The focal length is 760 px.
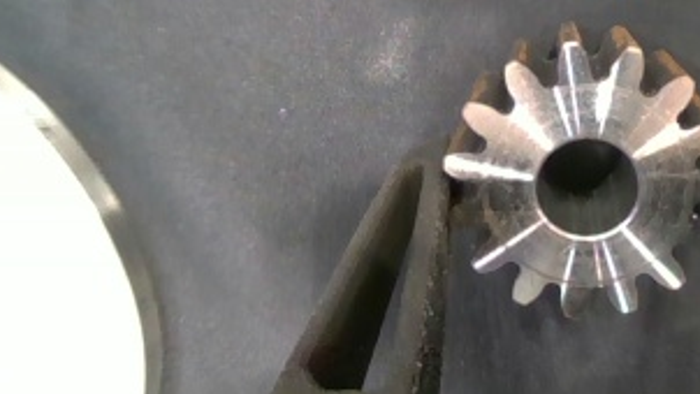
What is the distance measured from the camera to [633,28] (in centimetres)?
12.0

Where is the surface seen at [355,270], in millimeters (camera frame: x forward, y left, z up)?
(95, -1, -9)

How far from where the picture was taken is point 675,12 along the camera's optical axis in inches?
4.62

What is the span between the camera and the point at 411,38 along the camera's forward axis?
13.3 centimetres

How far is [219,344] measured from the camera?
0.555ft

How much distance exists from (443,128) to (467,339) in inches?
1.76

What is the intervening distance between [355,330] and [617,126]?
0.046 meters

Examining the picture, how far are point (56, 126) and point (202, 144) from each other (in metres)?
0.028

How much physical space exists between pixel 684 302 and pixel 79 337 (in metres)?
0.122

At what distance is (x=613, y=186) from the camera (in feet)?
0.349

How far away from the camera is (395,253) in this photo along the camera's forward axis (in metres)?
0.102

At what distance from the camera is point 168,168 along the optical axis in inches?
6.16

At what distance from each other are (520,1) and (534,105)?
0.029 meters

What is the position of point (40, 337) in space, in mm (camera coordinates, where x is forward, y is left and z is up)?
(171, 62, -29)

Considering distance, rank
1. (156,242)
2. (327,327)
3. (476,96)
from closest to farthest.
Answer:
(327,327)
(476,96)
(156,242)

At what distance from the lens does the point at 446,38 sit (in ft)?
0.430

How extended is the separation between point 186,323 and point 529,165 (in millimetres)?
93

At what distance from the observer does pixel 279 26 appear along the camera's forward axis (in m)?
0.139

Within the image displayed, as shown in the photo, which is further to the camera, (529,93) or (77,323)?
(77,323)

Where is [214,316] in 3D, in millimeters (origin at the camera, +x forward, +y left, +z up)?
(167, 27, -25)

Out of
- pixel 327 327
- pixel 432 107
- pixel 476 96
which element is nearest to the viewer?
pixel 327 327

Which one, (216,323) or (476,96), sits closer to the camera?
(476,96)

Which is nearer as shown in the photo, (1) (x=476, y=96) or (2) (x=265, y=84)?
(1) (x=476, y=96)
